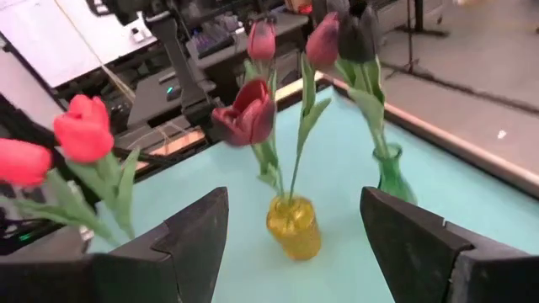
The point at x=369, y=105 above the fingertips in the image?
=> Yes.
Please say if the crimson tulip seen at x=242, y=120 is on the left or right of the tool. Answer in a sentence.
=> The side of the gripper that the crimson tulip seen at x=242, y=120 is on is the left.
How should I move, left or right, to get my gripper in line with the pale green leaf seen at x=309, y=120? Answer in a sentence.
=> From the hand's current position, the pale green leaf seen at x=309, y=120 is to the right.
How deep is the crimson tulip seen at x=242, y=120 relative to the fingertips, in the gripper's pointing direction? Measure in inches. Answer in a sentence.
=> The forward offset of the crimson tulip seen at x=242, y=120 from the gripper's fingertips along the tool axis is 3.3 inches.
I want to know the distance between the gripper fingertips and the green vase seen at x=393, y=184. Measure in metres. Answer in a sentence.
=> The green vase seen at x=393, y=184 sits 0.307 metres from the gripper's fingertips.
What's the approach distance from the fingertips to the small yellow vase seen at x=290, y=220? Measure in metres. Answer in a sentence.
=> Looking down the gripper's axis, the fingertips are behind the small yellow vase seen at x=290, y=220 by 0.225 metres.
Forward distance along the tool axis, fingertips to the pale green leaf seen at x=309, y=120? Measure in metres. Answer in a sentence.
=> For the fingertips to be even with the pale green leaf seen at x=309, y=120, the arm must advance 0.185 metres.
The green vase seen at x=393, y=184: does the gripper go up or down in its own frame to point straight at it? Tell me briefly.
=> It's down in the gripper's frame.
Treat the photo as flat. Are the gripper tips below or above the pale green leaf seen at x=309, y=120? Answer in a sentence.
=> In the photo, the gripper tips are below the pale green leaf seen at x=309, y=120.
